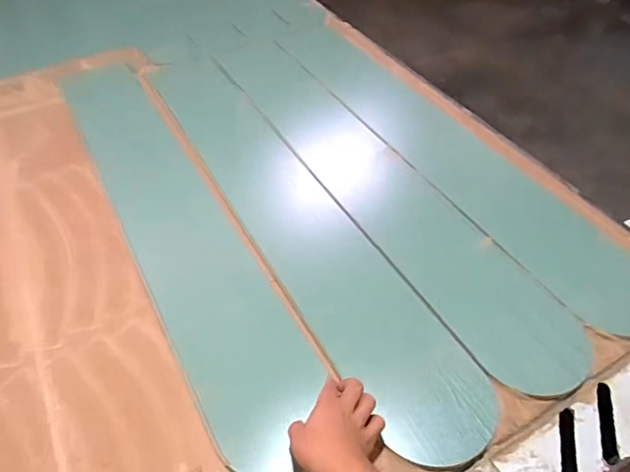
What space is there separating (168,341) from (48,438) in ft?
0.677

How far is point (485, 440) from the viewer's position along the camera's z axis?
65.0cm

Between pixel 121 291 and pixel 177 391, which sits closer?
pixel 177 391

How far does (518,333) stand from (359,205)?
15.92 inches

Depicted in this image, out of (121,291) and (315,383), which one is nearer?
(315,383)

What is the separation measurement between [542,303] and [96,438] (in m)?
0.725

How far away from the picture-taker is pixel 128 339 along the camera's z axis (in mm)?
797

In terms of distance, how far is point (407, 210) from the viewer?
0.987 meters

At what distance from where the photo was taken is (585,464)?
2.104 ft

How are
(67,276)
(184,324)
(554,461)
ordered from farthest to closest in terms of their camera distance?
(67,276)
(184,324)
(554,461)

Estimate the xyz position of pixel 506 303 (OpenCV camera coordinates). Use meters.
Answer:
(0.338, 0.119, 0.839)

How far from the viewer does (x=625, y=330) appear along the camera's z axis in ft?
2.879

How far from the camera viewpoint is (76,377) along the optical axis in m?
0.755

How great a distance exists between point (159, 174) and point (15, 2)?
5.403 feet

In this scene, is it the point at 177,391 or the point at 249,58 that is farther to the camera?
the point at 249,58

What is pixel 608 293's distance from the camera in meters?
0.917

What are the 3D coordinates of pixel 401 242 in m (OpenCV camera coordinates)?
(0.177, 0.015, 0.980)

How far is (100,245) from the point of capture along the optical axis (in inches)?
37.26

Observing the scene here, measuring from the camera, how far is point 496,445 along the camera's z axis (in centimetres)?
65.2

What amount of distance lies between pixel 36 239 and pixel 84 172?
0.655 feet

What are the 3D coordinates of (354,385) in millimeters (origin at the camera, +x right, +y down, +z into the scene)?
(55, 204, 654)

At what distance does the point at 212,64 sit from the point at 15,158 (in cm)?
55.6

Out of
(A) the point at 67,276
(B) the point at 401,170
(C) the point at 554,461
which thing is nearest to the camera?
(C) the point at 554,461
